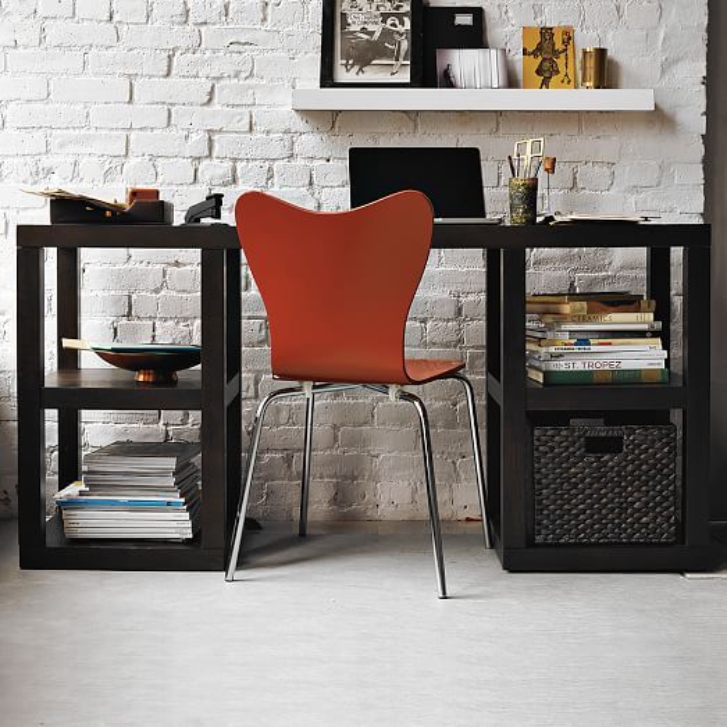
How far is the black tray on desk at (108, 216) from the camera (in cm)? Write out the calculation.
Endpoints: (49, 211), (172, 212)
True size: about 30.5 cm
Size in the image = sqrt((172 - 49)^2 + (212 - 211)^2) = 123 px
Focal length: about 1120 px
Depth = focal length * true size / size in the image = 1120 * 30.5 / 123 = 277.7 cm
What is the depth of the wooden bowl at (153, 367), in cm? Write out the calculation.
Endpoints: (95, 354), (200, 352)
True size: about 26.6 cm
Size in the image = sqrt((200 - 95)^2 + (354 - 352)^2) = 105 px
Depth = focal length * true size / size in the image = 1120 * 26.6 / 105 = 283.7 cm
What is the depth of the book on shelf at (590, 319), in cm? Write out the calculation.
Endpoints: (526, 318), (654, 318)
True size: about 31.7 cm
Size in the image = 654 - 526 = 128 px
Depth = focal length * true size / size in the image = 1120 * 31.7 / 128 = 277.4 cm
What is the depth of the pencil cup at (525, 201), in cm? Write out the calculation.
Endpoints: (523, 177), (523, 225)
True size: about 11.7 cm
Size in the image = 225 - 177 = 48 px
Depth = focal length * true size / size in the image = 1120 * 11.7 / 48 = 273.0 cm
